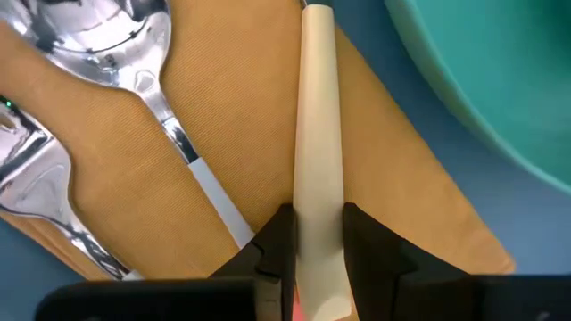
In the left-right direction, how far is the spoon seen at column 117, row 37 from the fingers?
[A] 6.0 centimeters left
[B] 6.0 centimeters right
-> [A]
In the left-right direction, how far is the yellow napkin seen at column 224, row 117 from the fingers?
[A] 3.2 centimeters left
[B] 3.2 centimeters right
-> [A]
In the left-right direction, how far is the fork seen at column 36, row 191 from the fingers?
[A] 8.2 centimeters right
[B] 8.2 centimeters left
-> [B]
